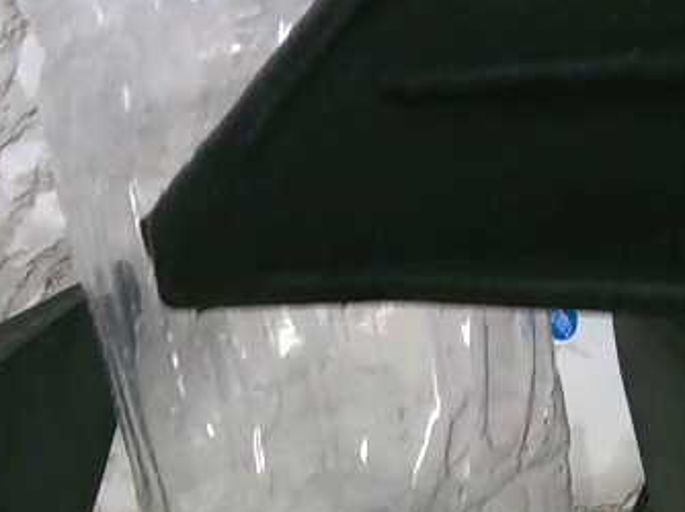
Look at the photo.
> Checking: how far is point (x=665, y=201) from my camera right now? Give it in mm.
78
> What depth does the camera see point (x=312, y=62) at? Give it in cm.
8.2
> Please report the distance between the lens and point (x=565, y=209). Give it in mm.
81
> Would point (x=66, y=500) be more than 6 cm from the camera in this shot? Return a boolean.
true
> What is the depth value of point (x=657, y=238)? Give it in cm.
7.9
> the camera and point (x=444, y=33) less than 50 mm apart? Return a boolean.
false
